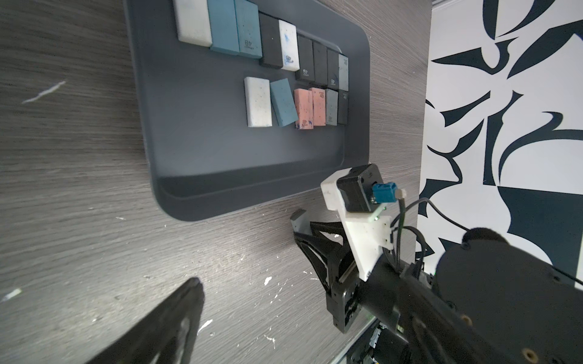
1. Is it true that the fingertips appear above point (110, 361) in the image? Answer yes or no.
yes
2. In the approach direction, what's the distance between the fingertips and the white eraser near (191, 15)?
5.3 inches
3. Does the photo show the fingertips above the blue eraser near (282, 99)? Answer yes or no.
no
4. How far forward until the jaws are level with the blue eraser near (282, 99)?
6.9 inches
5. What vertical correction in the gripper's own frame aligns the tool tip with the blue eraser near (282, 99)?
2.2 inches up
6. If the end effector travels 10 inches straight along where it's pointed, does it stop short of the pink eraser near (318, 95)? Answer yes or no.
no
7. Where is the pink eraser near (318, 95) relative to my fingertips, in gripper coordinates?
1.1 inches to the right, 2.2 inches up, 8.6 inches forward
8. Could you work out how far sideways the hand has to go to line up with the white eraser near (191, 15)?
3.3 inches to the left
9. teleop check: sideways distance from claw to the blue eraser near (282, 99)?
0.6 inches to the left
